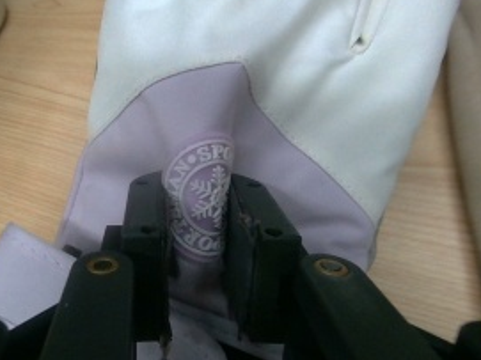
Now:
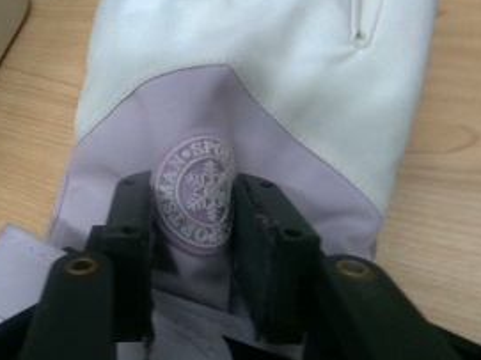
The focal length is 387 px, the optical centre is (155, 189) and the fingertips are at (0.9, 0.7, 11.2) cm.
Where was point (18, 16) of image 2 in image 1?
out of view
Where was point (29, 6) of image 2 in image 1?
[6, 14]
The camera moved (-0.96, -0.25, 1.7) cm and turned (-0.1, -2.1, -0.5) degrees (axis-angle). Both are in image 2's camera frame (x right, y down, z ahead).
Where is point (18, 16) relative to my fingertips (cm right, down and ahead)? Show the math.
Match in image 1: out of view, so can't triangulate
Estimated depth ≈ 23.3 cm
Right of the camera = (x − centre x) × depth / focal length = (18 − 155) × 23.3 / 387 = -8.2 cm
Down from the camera = (y − centre y) × depth / focal length = (16 − 189) × 23.3 / 387 = -10.4 cm
From the fingertips = (right, down, depth) − fingertips = (-8.2, -10.4, 23.3) − (0.9, 0.7, 11.2) = (-9.1, -11.1, 12.1) cm
Between the fingers? no
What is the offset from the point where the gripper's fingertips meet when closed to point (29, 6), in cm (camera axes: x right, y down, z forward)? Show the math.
Match in image 1: (6, 14)
Lens distortion: small
With the camera's turn undone = (6, 14) rotated by (0.1, 2.1, 0.5) degrees = (23, 14)
Disparity in y = 14 − 6 = 8 px, too small to triangulate
Estimated depth ≈ 24.7 cm
Right of the camera = (x − centre x) × depth / focal length = (29 − 155) × 24.7 / 387 = -8.0 cm
Down from the camera = (y − centre y) × depth / focal length = (6 − 189) × 24.7 / 387 = -11.7 cm
From the fingertips = (right, down, depth) − fingertips = (-8.0, -11.7, 24.7) − (0.9, 0.7, 11.2) = (-8.9, -12.4, 13.5) cm
Between the fingers? no
